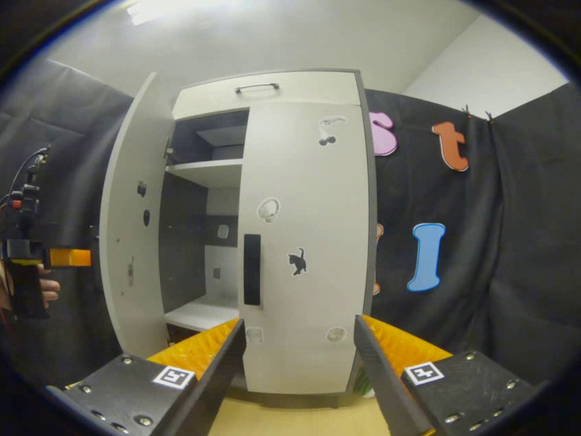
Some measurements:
The camera sees the cabinet at (269,87) at a depth of 47.5 centimetres.
In the real scene, the cabinet at (269,87) and the spot at (447,170) are separated by 78.4 centimetres, point to point.
The camera is separated from the spot at (298,231) by 41.3 centimetres.
The z-distance from the camera to the spot at (324,175) is 42.1 centimetres.
From the camera's viewpoint, the closer of the spot at (266,112) and the spot at (200,137) is the spot at (266,112).
Seen from the camera, the spot at (447,170) lies at a depth of 74.2 centimetres.
The Euclidean distance from the spot at (200,137) to the spot at (320,215) measures 50.6 centimetres.
From the lens, the spot at (144,326) is about 36.8 centimetres away.
